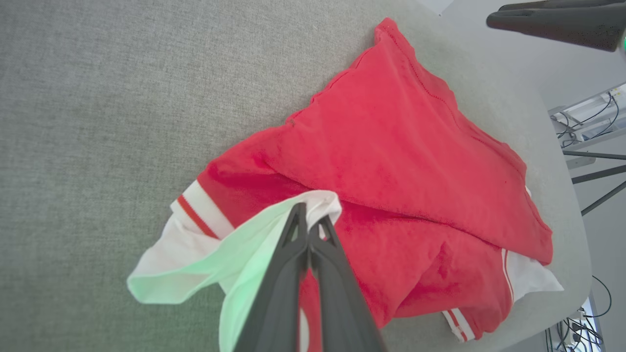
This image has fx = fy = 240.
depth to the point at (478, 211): 21 centimetres
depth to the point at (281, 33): 18 centimetres
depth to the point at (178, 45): 15 centimetres
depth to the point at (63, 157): 11 centimetres
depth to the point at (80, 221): 11 centimetres
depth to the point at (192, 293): 12 centimetres
